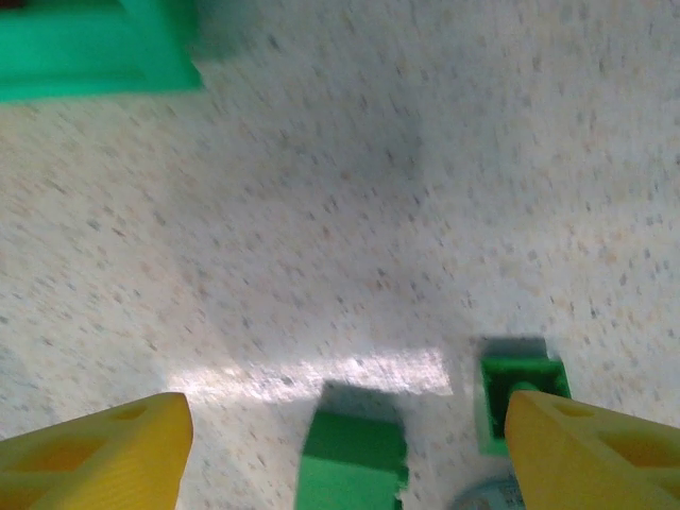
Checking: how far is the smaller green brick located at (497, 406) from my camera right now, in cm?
Maybe 16.2 cm.
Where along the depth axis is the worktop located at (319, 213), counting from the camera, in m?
The depth is 0.172 m.
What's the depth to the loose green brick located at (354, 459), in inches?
Estimated at 6.3 in.
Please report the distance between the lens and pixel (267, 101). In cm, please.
16.5 cm, roughly.
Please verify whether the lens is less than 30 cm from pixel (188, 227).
Yes.
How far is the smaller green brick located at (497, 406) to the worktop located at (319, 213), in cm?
I'd say 10.4 cm.
